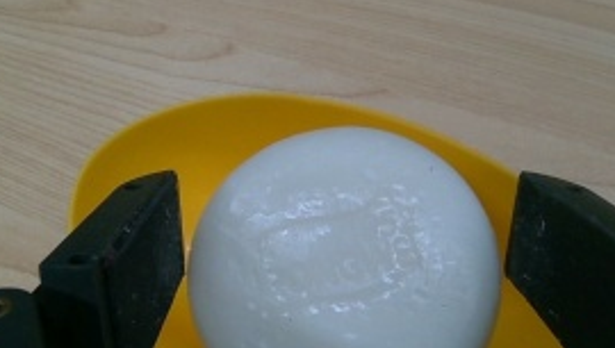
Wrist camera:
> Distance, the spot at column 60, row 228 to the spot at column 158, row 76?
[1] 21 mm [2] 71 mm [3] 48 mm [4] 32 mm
[2]
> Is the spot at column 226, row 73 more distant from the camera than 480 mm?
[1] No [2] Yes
[1]
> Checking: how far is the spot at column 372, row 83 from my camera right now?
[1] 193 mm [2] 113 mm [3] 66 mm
[1]
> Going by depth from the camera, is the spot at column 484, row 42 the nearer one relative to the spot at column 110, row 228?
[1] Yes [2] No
[2]
